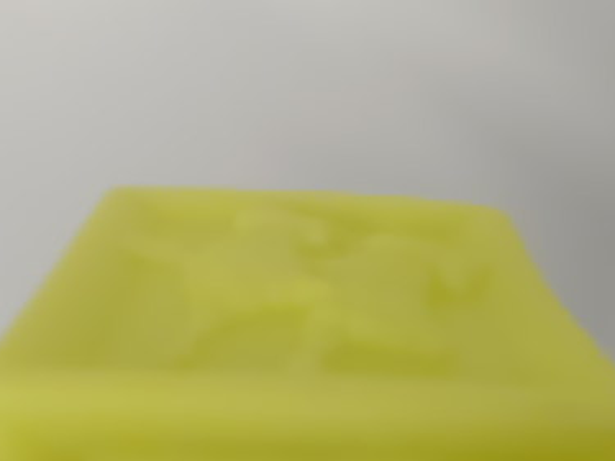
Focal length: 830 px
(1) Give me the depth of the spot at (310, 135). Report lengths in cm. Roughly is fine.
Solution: ~29cm
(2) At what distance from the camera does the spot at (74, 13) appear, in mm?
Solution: ~278mm
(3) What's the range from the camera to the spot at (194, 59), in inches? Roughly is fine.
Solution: ~11in
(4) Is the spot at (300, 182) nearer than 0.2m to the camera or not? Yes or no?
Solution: no
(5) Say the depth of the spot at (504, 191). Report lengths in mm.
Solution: ~296mm
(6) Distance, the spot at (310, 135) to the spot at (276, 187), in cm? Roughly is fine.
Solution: ~2cm
